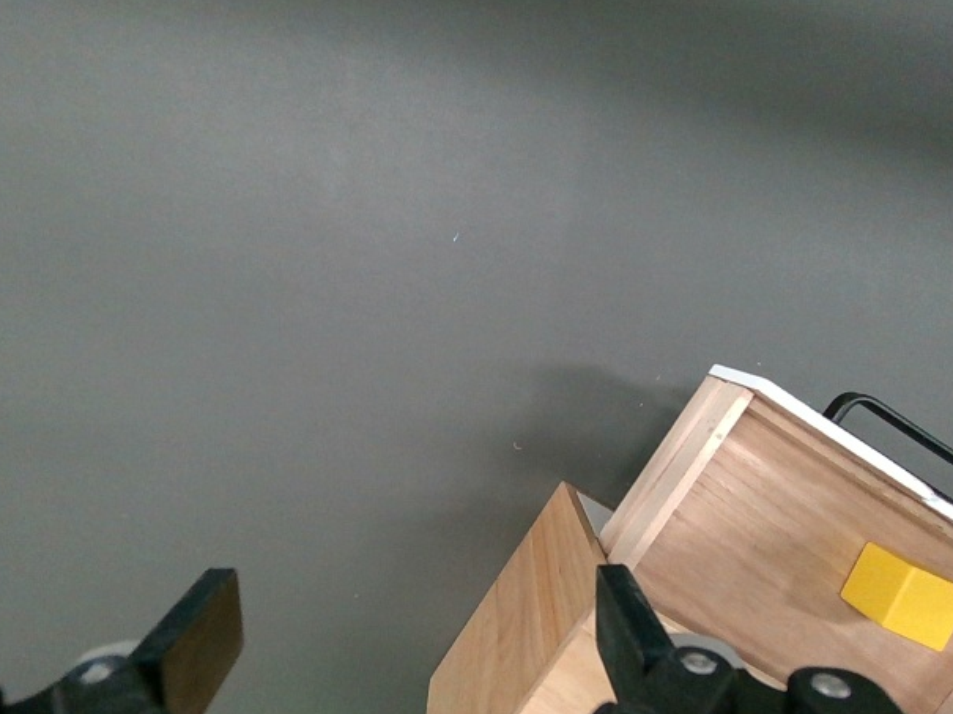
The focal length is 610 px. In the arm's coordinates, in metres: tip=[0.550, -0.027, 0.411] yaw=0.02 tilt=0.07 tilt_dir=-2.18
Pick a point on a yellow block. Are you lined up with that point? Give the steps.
Yellow block: pixel (906, 598)
Spot straight below the gripper: (465, 378)
Offset right in the image ≈ 0.313 m
Offset up in the image ≈ -0.137 m
Image right, in the arm's axes = (cos(yaw), sin(yaw)) = (cos(0.02), sin(0.02)) = (1.000, 0.020)
Image up, in the arm's axes = (-sin(yaw), cos(yaw)) = (-0.020, 1.000)
Move = offset right · image right + offset up · image up = 0.313 · (1.000, 0.020) + (-0.137) · (-0.020, 1.000) = (0.316, -0.131) m
New position = tip + move = (0.550, -0.027) + (0.316, -0.131) = (0.866, -0.158) m
Length of the move = √(0.316² + (-0.131)²) = 0.342 m
Lined up (within 0.02 m)? 0.342 ≥ 0.02, so no
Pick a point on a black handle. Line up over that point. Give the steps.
Black handle: pixel (848, 401)
Spot straight below the gripper: (465, 378)
Offset right in the image ≈ 0.269 m
Offset up in the image ≈ 0.003 m
Image right, in the arm's axes = (cos(yaw), sin(yaw)) = (cos(0.02), sin(0.02)) = (1.000, 0.020)
Image up, in the arm's axes = (-sin(yaw), cos(yaw)) = (-0.020, 1.000)
Move = offset right · image right + offset up · image up = 0.269 · (1.000, 0.020) + 0.003 · (-0.020, 1.000) = (0.269, 0.008) m
New position = tip + move = (0.550, -0.027) + (0.269, 0.008) = (0.819, -0.019) m
Length of the move = √(0.269² + 0.008²) = 0.269 m
Lined up before the move (within 0.02 m)? 0.269 ≥ 0.02, so no
